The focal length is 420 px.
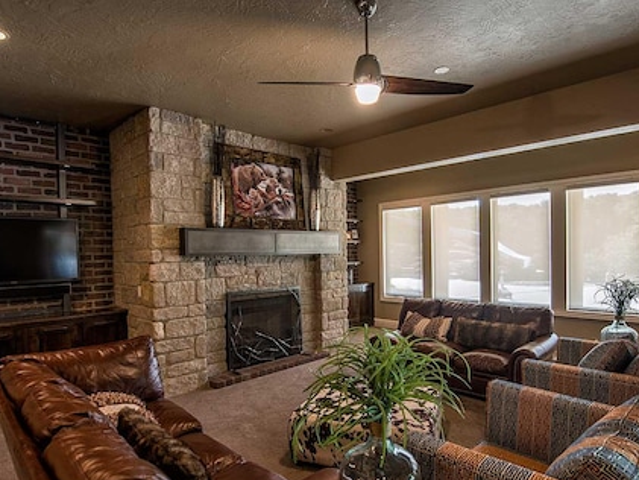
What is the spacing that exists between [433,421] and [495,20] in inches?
97.2

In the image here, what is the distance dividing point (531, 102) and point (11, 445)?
172 inches

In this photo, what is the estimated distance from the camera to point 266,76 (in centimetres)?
335

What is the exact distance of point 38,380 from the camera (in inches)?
73.9

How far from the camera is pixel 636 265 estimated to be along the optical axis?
4782mm

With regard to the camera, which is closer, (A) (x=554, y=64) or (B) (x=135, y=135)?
(A) (x=554, y=64)

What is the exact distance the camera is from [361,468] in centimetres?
125

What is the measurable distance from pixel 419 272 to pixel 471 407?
3593 millimetres

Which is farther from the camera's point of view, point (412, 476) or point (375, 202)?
point (375, 202)

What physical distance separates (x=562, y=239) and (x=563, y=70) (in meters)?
2.68

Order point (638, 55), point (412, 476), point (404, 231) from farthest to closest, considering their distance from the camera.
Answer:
point (404, 231) → point (638, 55) → point (412, 476)

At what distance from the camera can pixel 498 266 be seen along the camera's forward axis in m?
6.01

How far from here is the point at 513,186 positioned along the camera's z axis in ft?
19.0

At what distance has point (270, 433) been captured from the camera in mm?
3153

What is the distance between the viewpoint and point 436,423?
8.26ft

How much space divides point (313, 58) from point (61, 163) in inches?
113

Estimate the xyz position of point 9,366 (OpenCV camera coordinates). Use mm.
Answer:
(-1547, 640, 2098)

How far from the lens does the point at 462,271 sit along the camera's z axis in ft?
21.2

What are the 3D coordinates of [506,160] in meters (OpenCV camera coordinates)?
(2.61, -1.10, 5.88)

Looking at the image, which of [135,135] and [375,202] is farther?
[375,202]

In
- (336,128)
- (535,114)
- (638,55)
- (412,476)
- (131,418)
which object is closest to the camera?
(412,476)

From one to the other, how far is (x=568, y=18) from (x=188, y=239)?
136 inches

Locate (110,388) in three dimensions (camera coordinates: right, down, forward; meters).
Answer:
(-1.28, 0.91, 2.55)
